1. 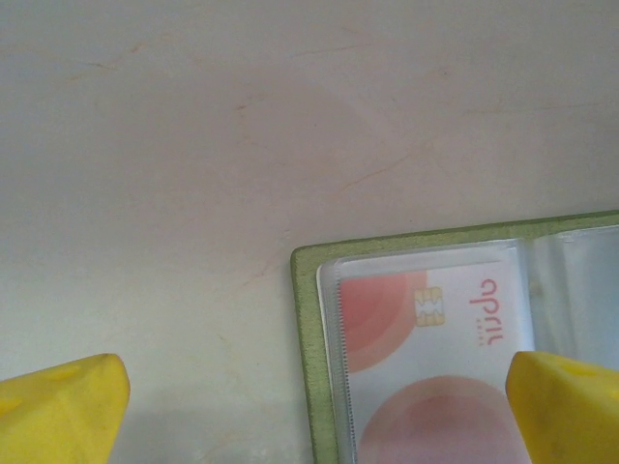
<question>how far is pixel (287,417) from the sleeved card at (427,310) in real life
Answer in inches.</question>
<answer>2.3 inches</answer>
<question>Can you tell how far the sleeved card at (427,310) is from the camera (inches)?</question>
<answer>4.7 inches</answer>
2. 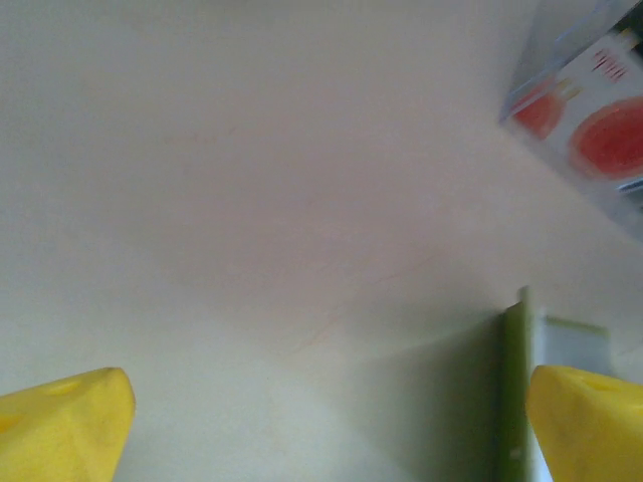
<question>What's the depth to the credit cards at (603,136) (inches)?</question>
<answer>8.4 inches</answer>
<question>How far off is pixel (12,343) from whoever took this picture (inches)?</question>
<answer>4.7 inches</answer>
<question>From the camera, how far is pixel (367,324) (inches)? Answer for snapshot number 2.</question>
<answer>6.5 inches</answer>
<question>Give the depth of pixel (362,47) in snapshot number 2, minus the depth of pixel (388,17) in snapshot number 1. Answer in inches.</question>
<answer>2.1 inches</answer>
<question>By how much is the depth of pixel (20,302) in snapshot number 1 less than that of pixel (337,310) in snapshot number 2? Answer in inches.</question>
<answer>1.3 inches</answer>
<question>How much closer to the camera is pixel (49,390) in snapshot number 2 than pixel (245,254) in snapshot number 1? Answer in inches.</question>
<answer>1.9 inches</answer>
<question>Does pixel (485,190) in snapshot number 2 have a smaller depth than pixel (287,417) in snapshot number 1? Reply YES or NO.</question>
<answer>NO</answer>
